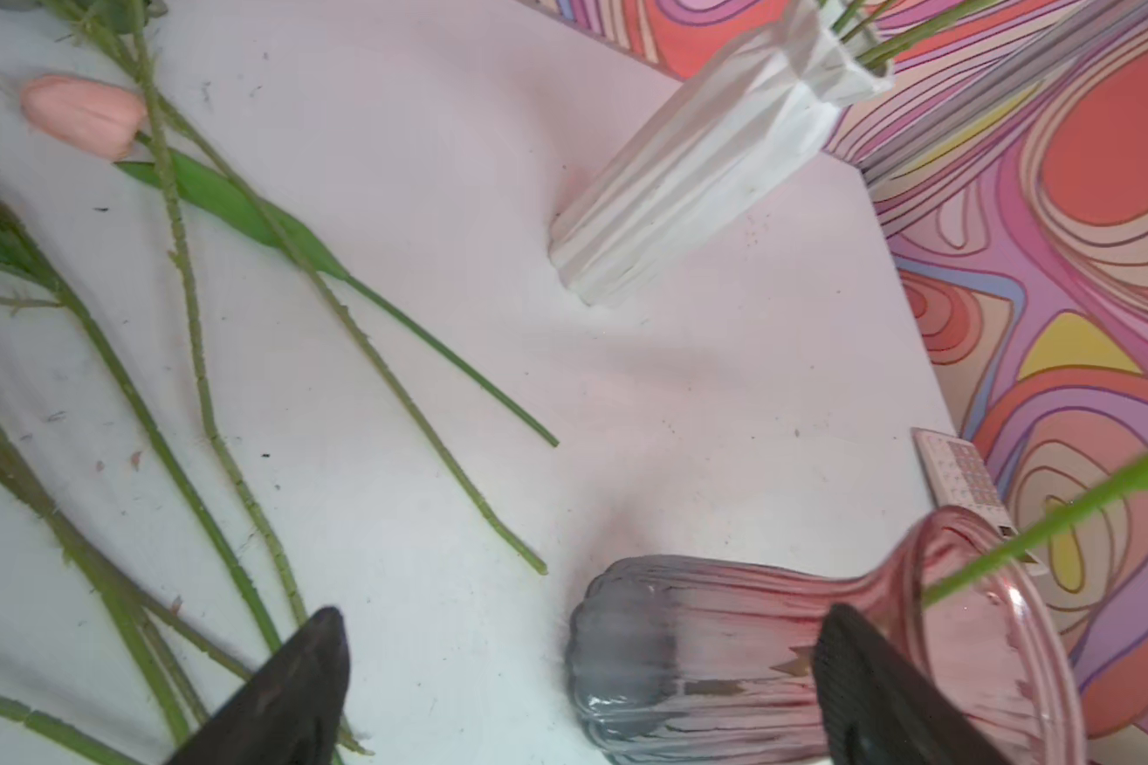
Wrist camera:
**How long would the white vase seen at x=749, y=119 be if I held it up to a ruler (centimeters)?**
roughly 23.4 cm

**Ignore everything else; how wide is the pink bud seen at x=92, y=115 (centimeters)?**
roughly 3.0 cm

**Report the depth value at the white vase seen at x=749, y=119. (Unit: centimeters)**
roughly 31.5 cm

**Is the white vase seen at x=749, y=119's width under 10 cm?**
yes

